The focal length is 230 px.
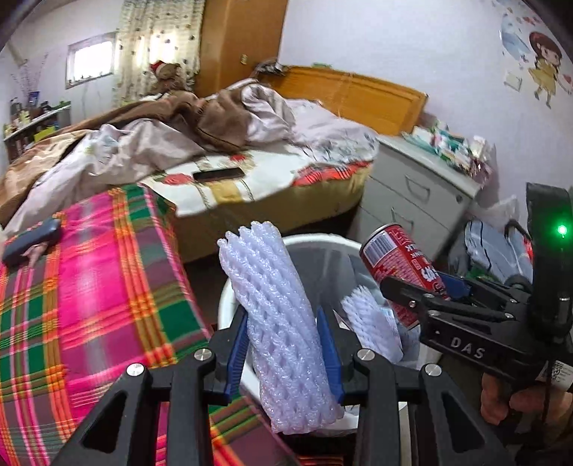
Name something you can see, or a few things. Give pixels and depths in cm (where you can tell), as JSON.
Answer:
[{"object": "bed", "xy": [249, 173], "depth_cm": 71.0}, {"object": "phone", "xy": [219, 175], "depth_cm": 67.7}, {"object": "dark blue case", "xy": [30, 241]}, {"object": "white trash bin", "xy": [227, 304], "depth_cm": 20.9}, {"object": "white foam net sleeve", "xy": [276, 316]}, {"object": "can", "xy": [399, 263], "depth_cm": 16.7}]

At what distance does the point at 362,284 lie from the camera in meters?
0.32

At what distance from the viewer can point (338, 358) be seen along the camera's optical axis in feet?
0.24

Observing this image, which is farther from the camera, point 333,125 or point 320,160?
point 333,125

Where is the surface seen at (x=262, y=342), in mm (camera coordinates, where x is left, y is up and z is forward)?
(10, -48, 93)

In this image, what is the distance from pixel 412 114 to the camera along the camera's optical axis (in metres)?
0.89

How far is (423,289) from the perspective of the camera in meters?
0.14

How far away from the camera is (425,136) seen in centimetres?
81.0

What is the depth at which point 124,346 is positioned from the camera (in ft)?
0.51

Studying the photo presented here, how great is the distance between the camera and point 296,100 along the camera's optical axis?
132.3cm

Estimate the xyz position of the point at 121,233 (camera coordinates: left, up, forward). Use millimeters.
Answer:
(233, 4, 267)

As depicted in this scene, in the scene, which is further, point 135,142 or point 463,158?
point 463,158

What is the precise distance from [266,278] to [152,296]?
0.17m

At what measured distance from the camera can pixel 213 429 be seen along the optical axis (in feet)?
0.40

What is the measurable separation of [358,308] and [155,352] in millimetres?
229

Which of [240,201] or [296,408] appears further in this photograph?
[240,201]

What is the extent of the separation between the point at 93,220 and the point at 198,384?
0.36 m

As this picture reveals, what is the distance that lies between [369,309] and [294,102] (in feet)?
4.44
